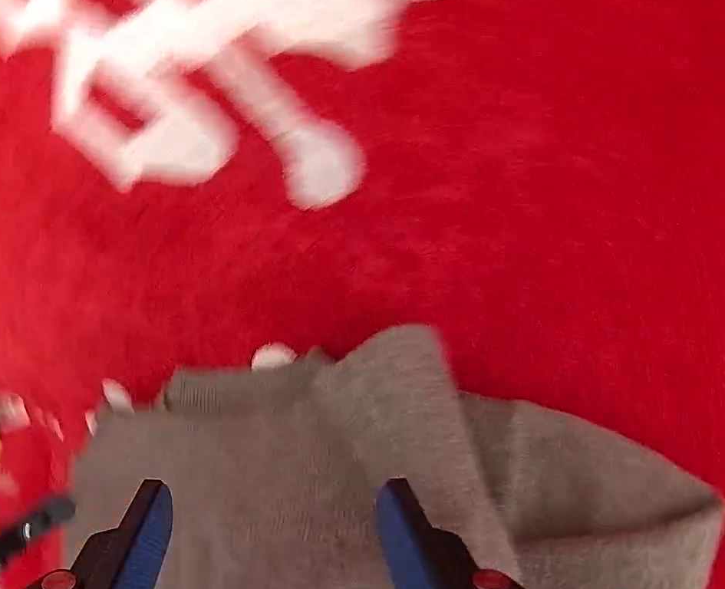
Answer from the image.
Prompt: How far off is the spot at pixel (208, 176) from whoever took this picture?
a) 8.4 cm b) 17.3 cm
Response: b

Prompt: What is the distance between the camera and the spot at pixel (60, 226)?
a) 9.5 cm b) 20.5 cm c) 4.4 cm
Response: b

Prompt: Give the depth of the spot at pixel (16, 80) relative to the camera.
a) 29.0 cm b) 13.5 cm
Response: b

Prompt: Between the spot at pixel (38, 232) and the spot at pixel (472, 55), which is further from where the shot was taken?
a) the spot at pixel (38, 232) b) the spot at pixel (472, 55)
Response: a

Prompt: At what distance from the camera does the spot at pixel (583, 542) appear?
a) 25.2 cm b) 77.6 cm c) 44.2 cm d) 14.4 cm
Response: d

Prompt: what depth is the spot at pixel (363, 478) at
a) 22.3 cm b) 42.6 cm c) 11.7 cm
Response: a

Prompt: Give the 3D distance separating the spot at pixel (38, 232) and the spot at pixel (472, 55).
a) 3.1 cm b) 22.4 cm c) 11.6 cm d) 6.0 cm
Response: b

